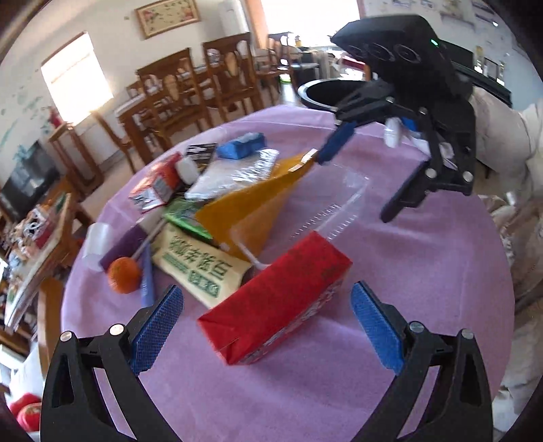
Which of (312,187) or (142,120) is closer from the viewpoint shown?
(312,187)

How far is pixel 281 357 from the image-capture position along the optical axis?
11.4 centimetres

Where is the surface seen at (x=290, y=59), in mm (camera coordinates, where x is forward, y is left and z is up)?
(2017, -294, 2109)

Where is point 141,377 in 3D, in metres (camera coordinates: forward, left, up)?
(0.115, 0.104, -0.125)

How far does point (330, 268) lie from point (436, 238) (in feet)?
0.414

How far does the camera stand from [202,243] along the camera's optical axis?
0.545ft

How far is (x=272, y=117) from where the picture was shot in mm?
320

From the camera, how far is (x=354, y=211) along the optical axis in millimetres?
173

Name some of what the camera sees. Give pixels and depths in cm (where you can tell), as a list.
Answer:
- black bin (322, 95): 42.7 cm
- red carton (275, 303)

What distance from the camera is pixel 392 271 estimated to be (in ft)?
0.448

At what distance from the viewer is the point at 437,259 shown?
0.437 ft

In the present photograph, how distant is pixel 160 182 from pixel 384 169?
0.238 metres

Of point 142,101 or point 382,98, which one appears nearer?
point 382,98

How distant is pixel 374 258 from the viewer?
145 mm

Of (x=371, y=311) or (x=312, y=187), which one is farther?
(x=312, y=187)

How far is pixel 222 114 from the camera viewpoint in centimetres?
156.1

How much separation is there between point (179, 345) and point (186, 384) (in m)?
0.031

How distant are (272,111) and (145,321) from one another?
376mm
